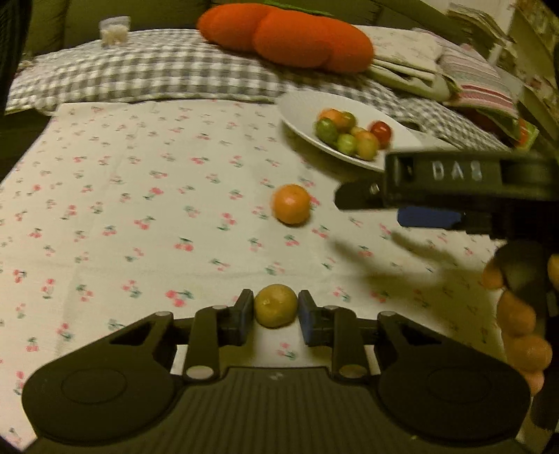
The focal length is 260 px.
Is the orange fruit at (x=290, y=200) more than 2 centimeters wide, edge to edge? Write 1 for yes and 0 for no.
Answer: 1
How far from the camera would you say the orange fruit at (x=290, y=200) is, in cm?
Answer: I'd say 21.3 centimeters.
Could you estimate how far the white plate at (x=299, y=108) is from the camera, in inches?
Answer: 13.4 inches.
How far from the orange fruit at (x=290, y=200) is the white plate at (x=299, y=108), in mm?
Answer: About 200 millimeters apart.
